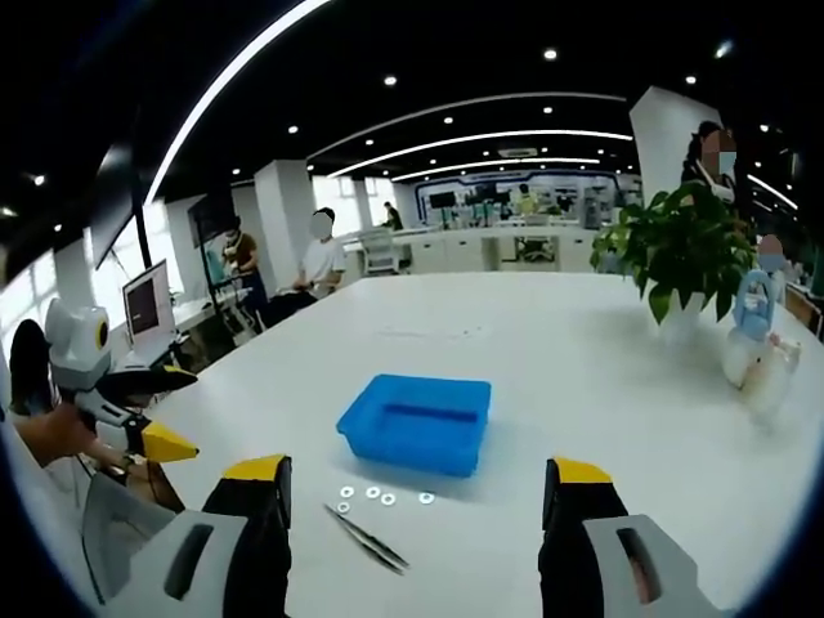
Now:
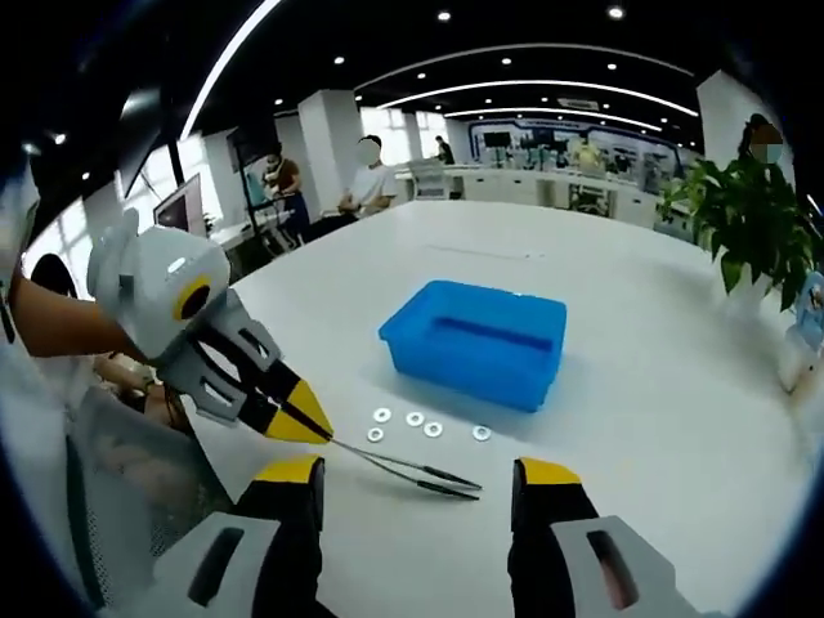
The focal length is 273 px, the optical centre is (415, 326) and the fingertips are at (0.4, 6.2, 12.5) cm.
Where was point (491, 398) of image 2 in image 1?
[431, 470]
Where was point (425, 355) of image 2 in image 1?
[375, 443]
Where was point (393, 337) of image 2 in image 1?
[349, 431]
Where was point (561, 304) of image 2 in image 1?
[487, 383]
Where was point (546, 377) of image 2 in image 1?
[469, 450]
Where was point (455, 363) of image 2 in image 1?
[398, 447]
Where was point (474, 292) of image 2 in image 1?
[413, 382]
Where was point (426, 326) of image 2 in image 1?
[376, 414]
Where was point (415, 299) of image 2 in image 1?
[364, 393]
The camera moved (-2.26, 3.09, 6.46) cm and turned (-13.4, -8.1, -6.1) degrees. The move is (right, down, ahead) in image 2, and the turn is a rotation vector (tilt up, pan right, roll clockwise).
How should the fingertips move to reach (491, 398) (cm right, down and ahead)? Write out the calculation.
Match in image 1: (431, 470)
Lens distortion: too large to triangulate
Depth by eye ≈ 23.4 cm
Right of the camera ≈ 6.8 cm
Down from the camera ≈ 6.5 cm
From the fingertips = (right, down, depth) − fingertips = (6.8, 6.5, 23.4) − (0.4, 6.2, 12.5) = (6.4, 0.3, 10.9) cm
Would closing now pinch that exact spot? no
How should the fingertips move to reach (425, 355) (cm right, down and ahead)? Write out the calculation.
Match in image 1: (375, 443)
Lens distortion: too large to triangulate
Depth by eye ≈ 24.7 cm
Right of the camera = (x − centre x) × depth / focal length = (425 − 415) × 24.7 / 273 = 0.9 cm
Down from the camera = (y − centre y) × depth / focal length = (355 − 326) × 24.7 / 273 = 2.6 cm
From the fingertips = (right, down, depth) − fingertips = (0.9, 2.6, 24.7) − (0.4, 6.2, 12.5) = (0.5, -3.6, 12.2) cm
Would closing now pinch that exact spot? no
